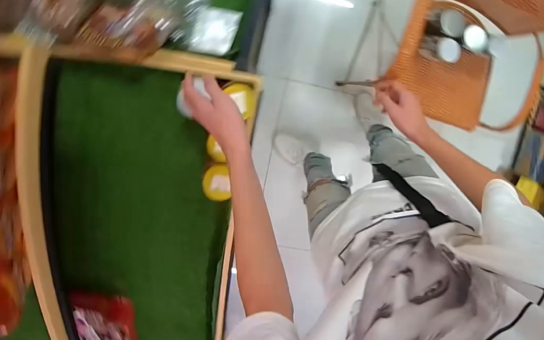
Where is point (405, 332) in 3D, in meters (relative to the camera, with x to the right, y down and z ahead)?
(0.117, 0.150, 0.247)

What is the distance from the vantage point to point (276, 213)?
1.487 meters

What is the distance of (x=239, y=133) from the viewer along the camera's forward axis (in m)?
0.451

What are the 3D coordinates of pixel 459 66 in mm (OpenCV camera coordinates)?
(640, -362, 927)

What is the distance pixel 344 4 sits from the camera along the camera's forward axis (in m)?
2.555

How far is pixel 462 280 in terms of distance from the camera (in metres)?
0.244

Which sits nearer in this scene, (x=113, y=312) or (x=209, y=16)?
(x=209, y=16)

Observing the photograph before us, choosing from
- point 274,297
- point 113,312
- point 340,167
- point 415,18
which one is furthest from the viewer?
point 340,167

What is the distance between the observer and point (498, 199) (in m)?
0.305

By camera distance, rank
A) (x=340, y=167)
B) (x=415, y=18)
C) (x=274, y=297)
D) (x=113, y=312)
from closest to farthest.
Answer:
(x=274, y=297) < (x=415, y=18) < (x=113, y=312) < (x=340, y=167)

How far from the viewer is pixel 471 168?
423 millimetres

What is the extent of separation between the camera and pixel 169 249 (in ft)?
2.853

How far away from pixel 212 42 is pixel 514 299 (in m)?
0.795

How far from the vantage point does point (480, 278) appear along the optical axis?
224 millimetres

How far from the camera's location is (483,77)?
0.942m

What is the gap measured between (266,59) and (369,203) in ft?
2.954

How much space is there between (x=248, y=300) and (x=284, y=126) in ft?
3.341

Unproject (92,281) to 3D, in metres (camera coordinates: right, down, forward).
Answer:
(-0.572, 0.344, 0.844)

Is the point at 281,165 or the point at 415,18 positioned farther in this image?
the point at 281,165

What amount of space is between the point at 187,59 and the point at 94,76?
26.3cm

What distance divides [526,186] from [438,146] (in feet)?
4.274

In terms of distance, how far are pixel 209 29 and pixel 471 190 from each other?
68.3 centimetres

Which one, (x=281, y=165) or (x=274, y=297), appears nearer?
(x=274, y=297)
